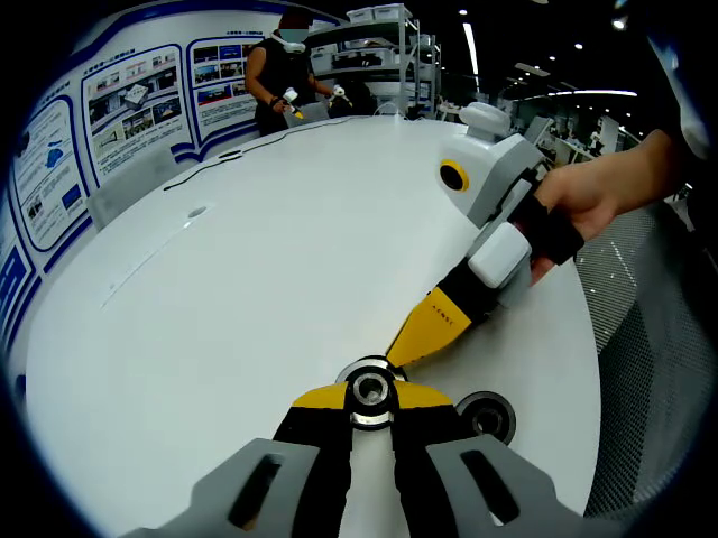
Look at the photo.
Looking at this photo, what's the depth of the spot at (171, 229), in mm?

320 mm.

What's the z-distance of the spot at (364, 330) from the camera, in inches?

6.8 in.

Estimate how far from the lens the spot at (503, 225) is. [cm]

10.9 cm.

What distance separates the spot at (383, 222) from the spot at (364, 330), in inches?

6.1 in.

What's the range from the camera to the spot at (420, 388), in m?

0.096 m.

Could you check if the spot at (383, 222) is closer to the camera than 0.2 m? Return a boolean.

False

